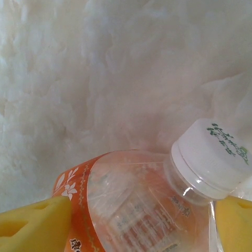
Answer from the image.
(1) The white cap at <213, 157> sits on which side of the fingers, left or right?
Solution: Right.
